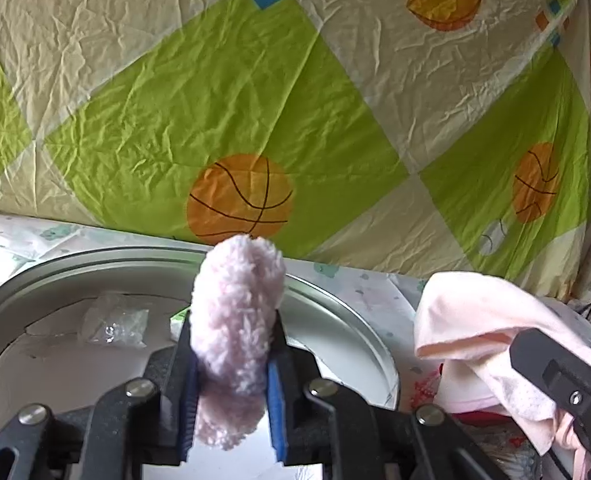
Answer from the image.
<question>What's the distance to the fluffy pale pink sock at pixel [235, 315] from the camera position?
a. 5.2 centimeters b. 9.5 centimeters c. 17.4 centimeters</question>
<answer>b</answer>
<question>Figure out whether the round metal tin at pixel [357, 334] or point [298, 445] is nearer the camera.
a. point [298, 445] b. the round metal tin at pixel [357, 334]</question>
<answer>a</answer>
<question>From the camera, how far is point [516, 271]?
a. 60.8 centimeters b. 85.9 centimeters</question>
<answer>a</answer>
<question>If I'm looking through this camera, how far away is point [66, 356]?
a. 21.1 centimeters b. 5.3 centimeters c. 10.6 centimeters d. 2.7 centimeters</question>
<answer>a</answer>
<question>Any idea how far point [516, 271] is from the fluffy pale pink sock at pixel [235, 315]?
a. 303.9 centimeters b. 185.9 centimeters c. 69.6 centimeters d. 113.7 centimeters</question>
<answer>c</answer>
